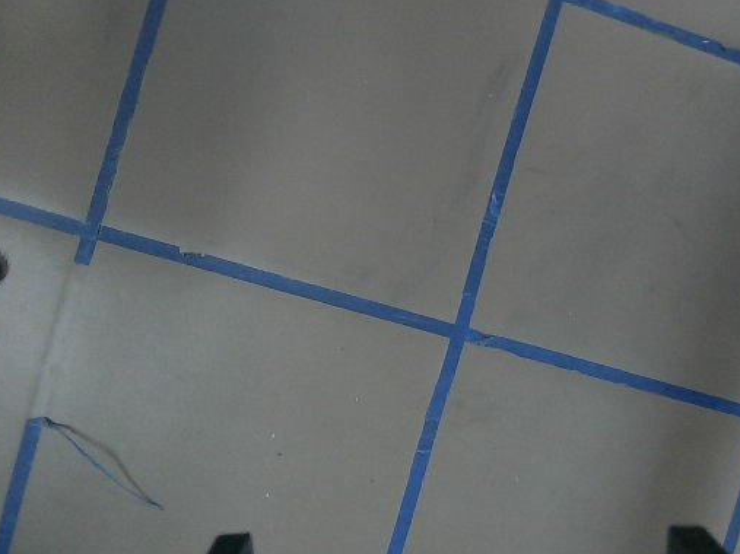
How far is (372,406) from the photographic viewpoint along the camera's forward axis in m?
0.455

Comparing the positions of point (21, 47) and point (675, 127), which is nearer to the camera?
point (21, 47)

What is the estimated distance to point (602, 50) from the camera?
0.460m

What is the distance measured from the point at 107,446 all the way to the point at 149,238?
0.137 metres

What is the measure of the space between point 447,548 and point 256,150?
298mm

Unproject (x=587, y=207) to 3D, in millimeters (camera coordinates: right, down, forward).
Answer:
(150, -48, 462)

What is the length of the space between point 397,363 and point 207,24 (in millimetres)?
250

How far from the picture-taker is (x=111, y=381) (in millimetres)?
442

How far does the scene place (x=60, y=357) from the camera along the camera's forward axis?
1.441ft

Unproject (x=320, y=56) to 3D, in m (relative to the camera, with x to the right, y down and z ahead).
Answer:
(-0.032, -0.143, 0.446)

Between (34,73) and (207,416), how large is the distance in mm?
239

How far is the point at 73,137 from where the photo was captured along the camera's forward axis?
0.436 metres

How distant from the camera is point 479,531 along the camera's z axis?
463mm

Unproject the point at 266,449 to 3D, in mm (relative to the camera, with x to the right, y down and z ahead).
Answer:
(-69, 115, 451)

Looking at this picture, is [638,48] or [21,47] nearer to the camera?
[21,47]

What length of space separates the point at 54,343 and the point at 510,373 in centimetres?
29.7

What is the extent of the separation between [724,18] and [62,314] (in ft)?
1.599

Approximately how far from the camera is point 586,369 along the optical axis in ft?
1.528

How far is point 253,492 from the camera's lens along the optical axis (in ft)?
1.479

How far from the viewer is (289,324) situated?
1.475 feet
